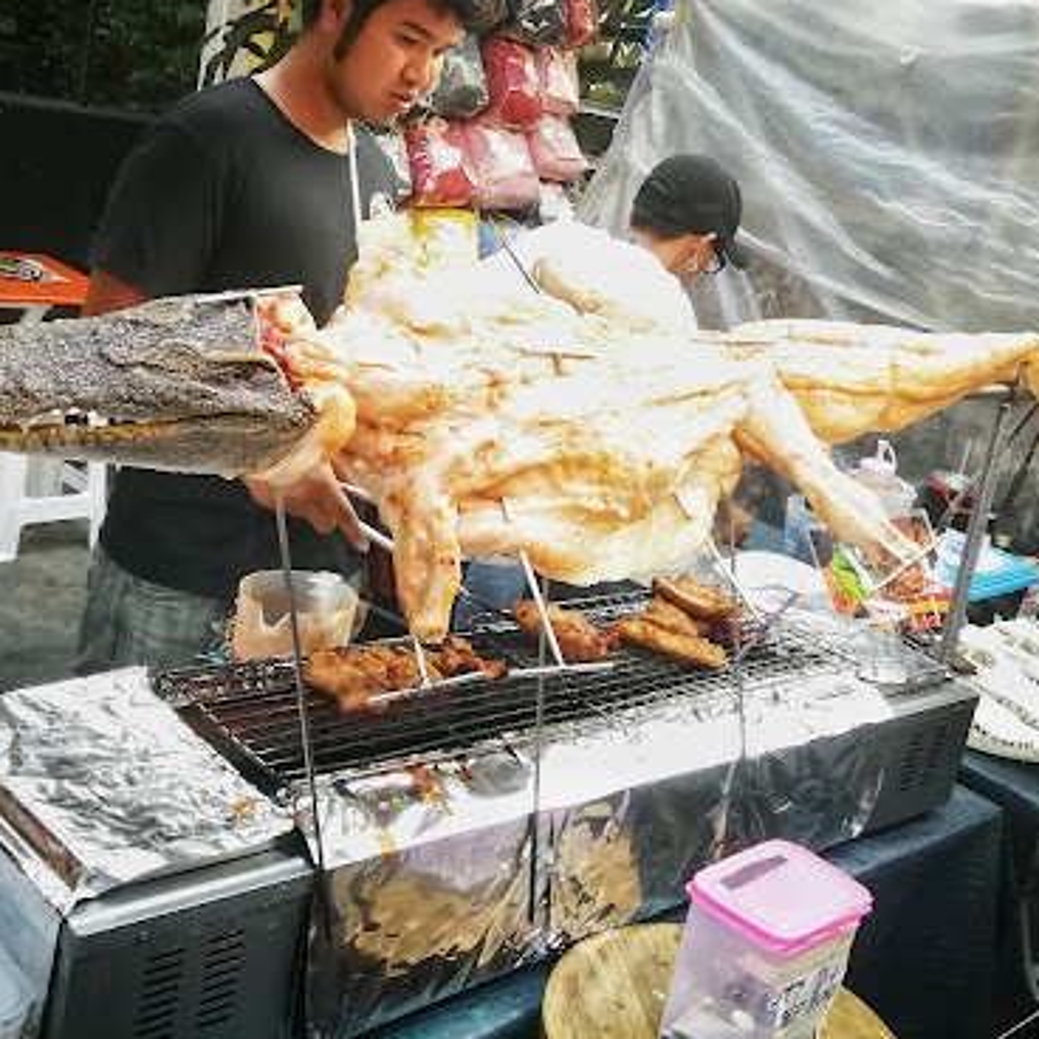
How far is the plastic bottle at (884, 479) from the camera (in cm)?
410.9
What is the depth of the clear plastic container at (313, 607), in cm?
231.4
